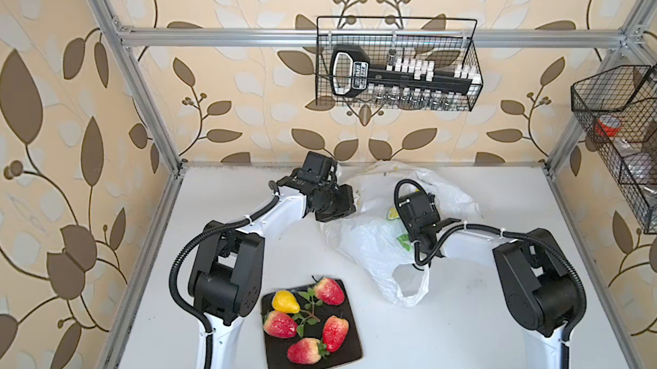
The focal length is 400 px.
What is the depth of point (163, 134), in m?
1.165
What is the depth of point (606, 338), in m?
0.900
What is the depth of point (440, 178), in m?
0.996
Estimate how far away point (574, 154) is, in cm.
118.4
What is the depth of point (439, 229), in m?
0.753
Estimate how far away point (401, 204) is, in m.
0.854
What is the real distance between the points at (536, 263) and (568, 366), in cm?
15.8
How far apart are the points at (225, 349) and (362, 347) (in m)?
0.357
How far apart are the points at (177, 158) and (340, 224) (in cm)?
64.2
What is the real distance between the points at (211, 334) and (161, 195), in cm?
75.6
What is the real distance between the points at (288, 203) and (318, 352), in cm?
33.5
